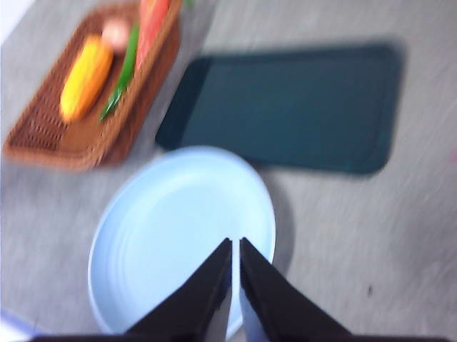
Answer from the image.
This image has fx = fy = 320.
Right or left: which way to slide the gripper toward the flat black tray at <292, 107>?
right
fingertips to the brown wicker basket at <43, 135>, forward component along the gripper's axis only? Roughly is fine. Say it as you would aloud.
thirty-five centimetres
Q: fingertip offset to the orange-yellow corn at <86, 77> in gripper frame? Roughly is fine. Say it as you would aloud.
left: twenty-one centimetres, up: three centimetres, forward: thirty-eight centimetres
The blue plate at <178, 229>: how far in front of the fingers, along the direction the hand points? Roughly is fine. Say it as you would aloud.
nineteen centimetres
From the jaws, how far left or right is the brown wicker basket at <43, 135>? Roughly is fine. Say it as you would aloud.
left: twenty-eight centimetres
